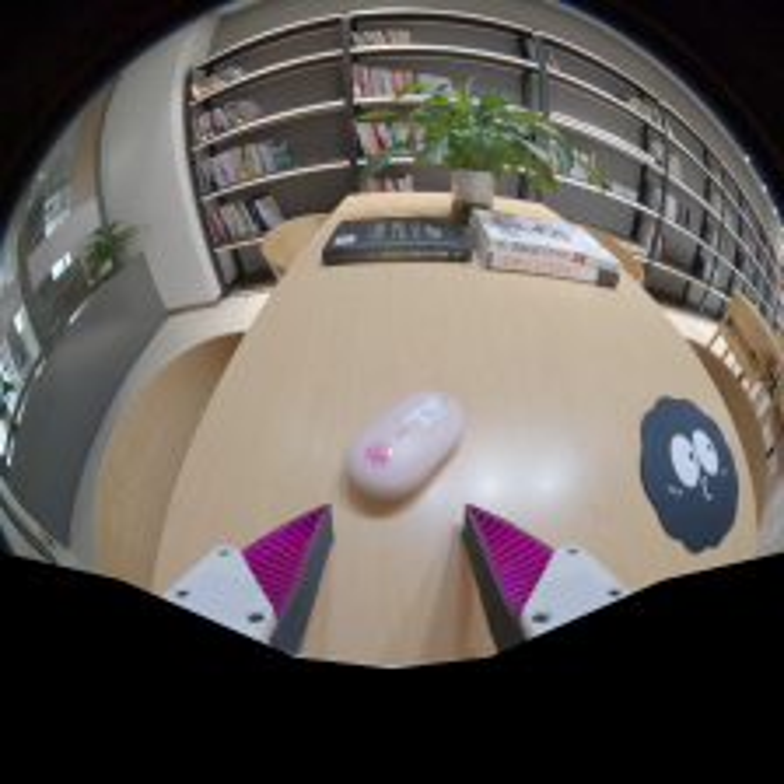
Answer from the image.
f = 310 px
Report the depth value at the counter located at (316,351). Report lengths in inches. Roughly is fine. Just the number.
13

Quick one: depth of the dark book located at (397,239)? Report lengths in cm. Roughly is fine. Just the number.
46

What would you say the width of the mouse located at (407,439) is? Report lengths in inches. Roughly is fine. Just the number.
2

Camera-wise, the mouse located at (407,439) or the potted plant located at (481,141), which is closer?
mouse

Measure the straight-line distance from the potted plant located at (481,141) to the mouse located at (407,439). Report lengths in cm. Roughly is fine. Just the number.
52

